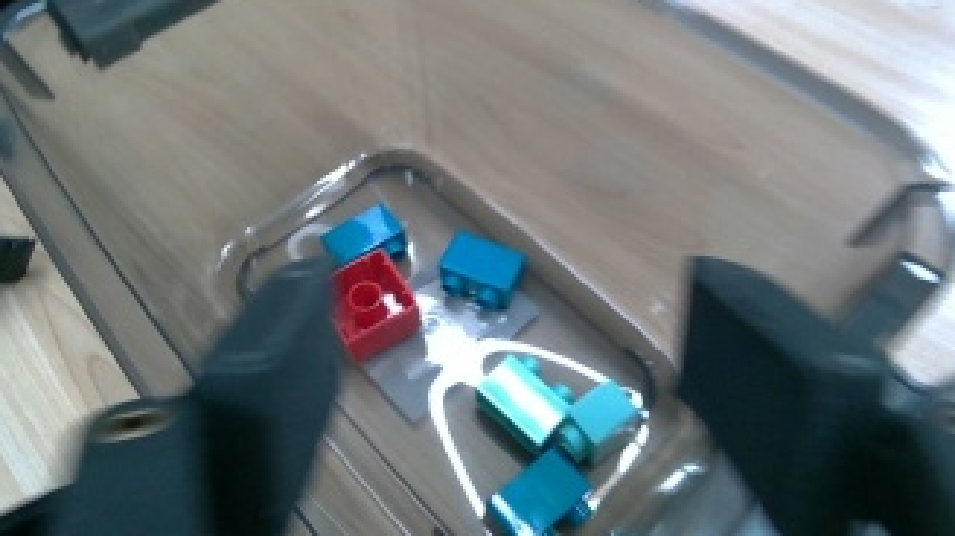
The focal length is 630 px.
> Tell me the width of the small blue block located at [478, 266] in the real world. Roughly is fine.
3cm
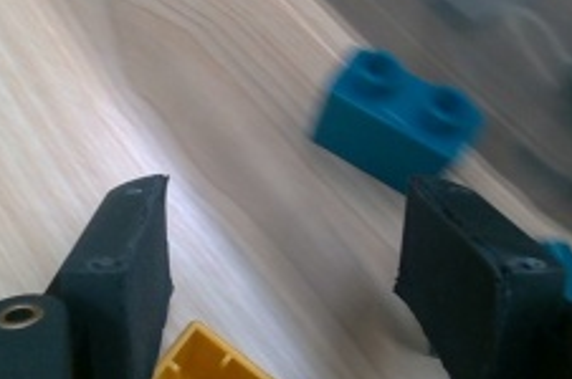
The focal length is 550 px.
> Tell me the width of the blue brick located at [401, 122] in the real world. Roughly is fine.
3cm
